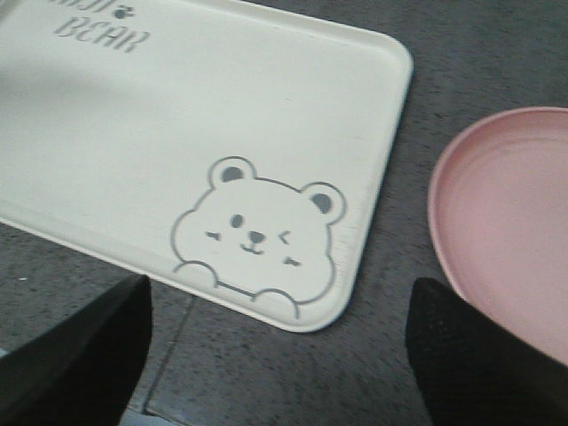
If you kept only the pixel columns with index above width / 2, would the tray at column 198, row 144 still be visible?
Answer: no
If we cropped this photo down to only its right half, would the tray at column 198, row 144 still be in it?
Answer: no
To get the pink plate at column 498, row 197 more centred, should the arm rotate the camera a bit left?
Answer: no
